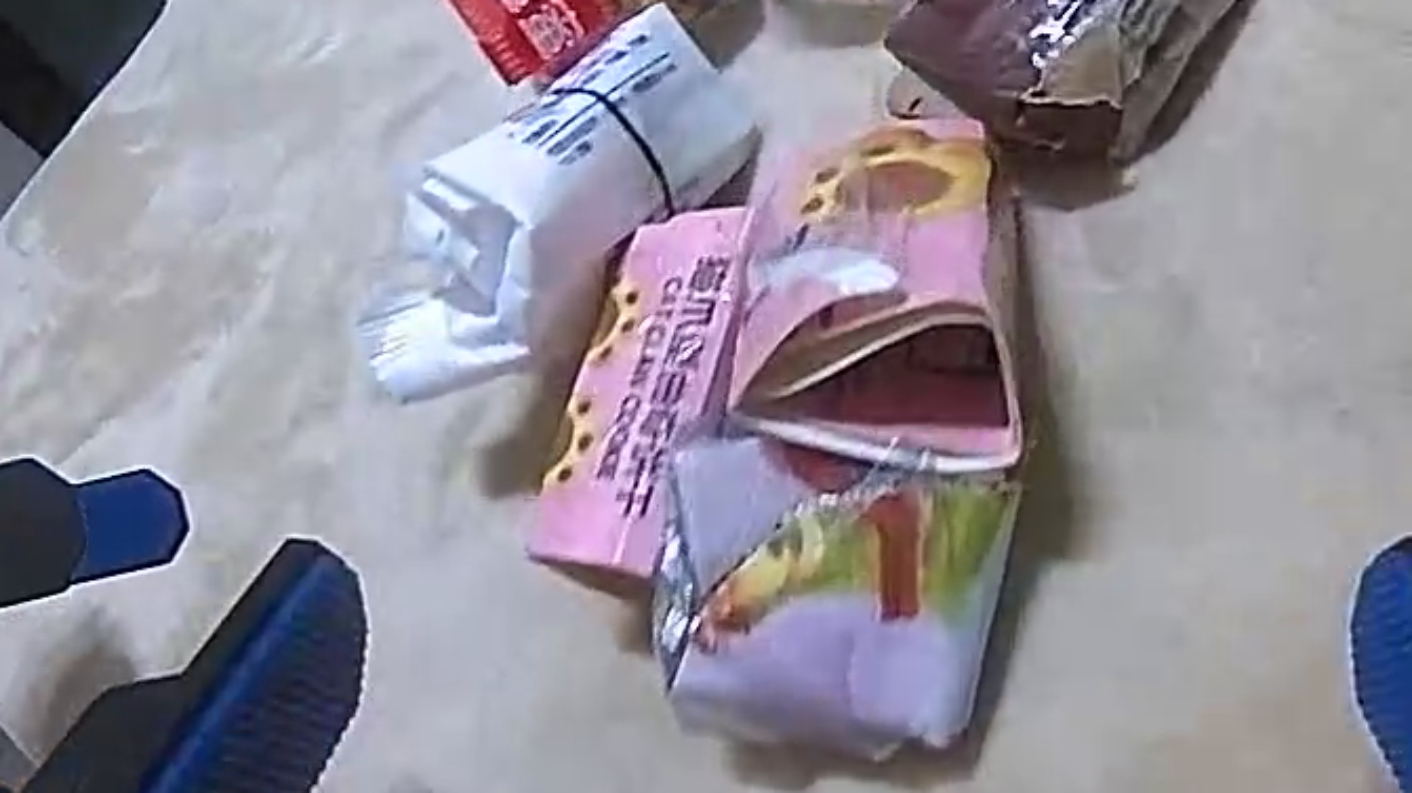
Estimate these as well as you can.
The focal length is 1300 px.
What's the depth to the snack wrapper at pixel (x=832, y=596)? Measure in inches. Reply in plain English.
From the viewpoint of this photo, the snack wrapper at pixel (x=832, y=596) is 6.6 inches away.
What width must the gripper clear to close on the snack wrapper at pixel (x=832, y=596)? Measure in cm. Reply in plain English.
Side to side, the width of the snack wrapper at pixel (x=832, y=596) is about 4.5 centimetres.
